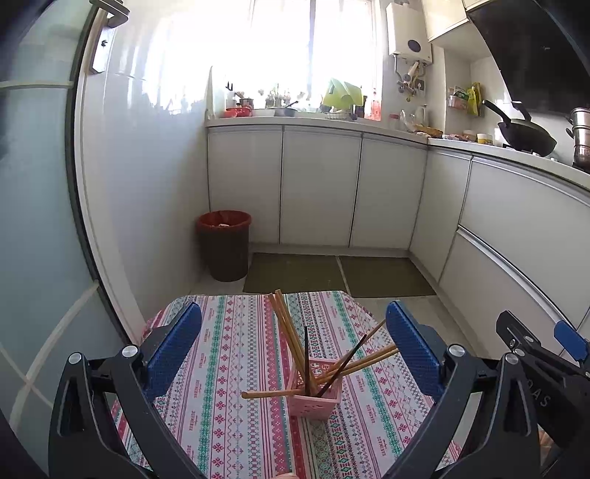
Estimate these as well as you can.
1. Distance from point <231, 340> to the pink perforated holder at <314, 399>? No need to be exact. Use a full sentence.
Between the pink perforated holder at <314, 399> and point <231, 340>, the distance is 25 cm.
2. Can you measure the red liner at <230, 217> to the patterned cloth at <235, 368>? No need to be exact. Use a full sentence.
Going straight from the red liner at <230, 217> to the patterned cloth at <235, 368> covers 85 cm.
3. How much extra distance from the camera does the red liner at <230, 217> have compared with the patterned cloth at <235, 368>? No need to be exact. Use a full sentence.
Along the optical axis, the red liner at <230, 217> is offset behind the patterned cloth at <235, 368> by 74 cm.
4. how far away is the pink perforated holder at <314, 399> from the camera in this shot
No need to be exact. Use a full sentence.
The distance from the camera to the pink perforated holder at <314, 399> is 25 cm.
